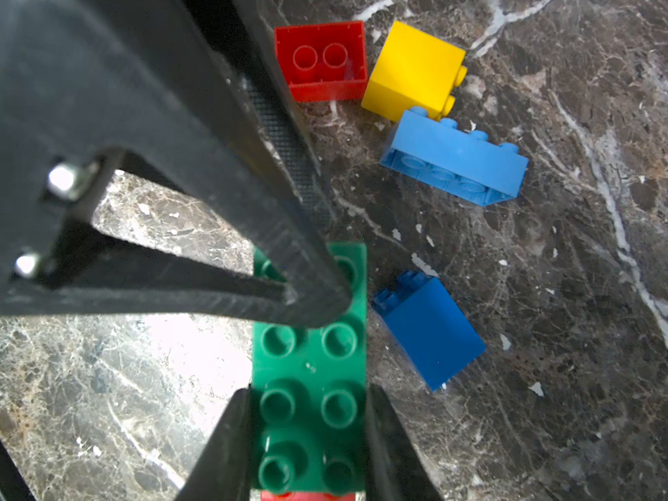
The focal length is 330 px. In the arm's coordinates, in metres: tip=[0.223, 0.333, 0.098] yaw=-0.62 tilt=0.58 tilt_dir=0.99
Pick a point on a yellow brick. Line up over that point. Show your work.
Yellow brick: at (412, 69)
Going straight down, the gripper lands at: (304, 404)
Gap right in the image ≈ 0.051 m
Gap up in the image ≈ 0.128 m
Image right, in the arm's axes = (cos(yaw), sin(yaw)) = (cos(-0.62), sin(-0.62)) = (0.814, -0.581)
Image up, in the arm's axes = (-sin(yaw), cos(yaw)) = (0.581, 0.814)
Move = gap right * image right + gap up * image up = 0.051 * (0.814, -0.581) + 0.128 * (0.581, 0.814) = (0.116, 0.075) m
Target = tip + move = (0.223, 0.333) + (0.116, 0.075) = (0.339, 0.408) m
Length of the move = sqrt(0.116^2 + 0.075^2) = 0.138 m
Already lined up (within 0.02 m)? 0.138 >= 0.02, so no
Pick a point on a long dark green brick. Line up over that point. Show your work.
Long dark green brick: at (310, 372)
Going straight down, the gripper lands at: (304, 404)
Gap right in the image ≈ 0.002 m
Gap up in the image ≈ 0.010 m
Image right, in the arm's axes = (cos(yaw), sin(yaw)) = (cos(-0.62), sin(-0.62)) = (0.814, -0.581)
Image up, in the arm's axes = (-sin(yaw), cos(yaw)) = (0.581, 0.814)
Move = gap right * image right + gap up * image up = 0.002 * (0.814, -0.581) + 0.010 * (0.581, 0.814) = (0.007, 0.007) m
Target = tip + move = (0.223, 0.333) + (0.007, 0.007) = (0.230, 0.340) m
Length of the move = sqrt(0.007^2 + 0.007^2) = 0.010 m
Already lined up (within 0.02 m)? 0.010 < 0.02, so yes
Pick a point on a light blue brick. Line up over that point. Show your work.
Light blue brick: at (454, 161)
Going straight down, the gripper lands at: (304, 404)
Gap right in the image ≈ 0.071 m
Gap up in the image ≈ 0.084 m
Image right, in the arm's axes = (cos(yaw), sin(yaw)) = (cos(-0.62), sin(-0.62)) = (0.814, -0.581)
Image up, in the arm's axes = (-sin(yaw), cos(yaw)) = (0.581, 0.814)
Move = gap right * image right + gap up * image up = 0.071 * (0.814, -0.581) + 0.084 * (0.581, 0.814) = (0.107, 0.027) m
Target = tip + move = (0.223, 0.333) + (0.107, 0.027) = (0.330, 0.360) m
Length of the move = sqrt(0.107^2 + 0.027^2) = 0.110 m
Already lined up (within 0.02 m)? 0.110 >= 0.02, so no
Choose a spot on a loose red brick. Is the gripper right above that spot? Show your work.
Loose red brick: at (324, 61)
Going straight down, the gripper lands at: (304, 404)
Gap right in the image ≈ 0.008 m
Gap up in the image ≈ 0.137 m
Image right, in the arm's axes = (cos(yaw), sin(yaw)) = (cos(-0.62), sin(-0.62)) = (0.814, -0.581)
Image up, in the arm's axes = (-sin(yaw), cos(yaw)) = (0.581, 0.814)
Move = gap right * image right + gap up * image up = 0.008 * (0.814, -0.581) + 0.137 * (0.581, 0.814) = (0.086, 0.107) m
Target = tip + move = (0.223, 0.333) + (0.086, 0.107) = (0.309, 0.440) m
Length of the move = sqrt(0.086^2 + 0.107^2) = 0.137 m
Lined up (within 0.02 m)? 0.137 >= 0.02, so no
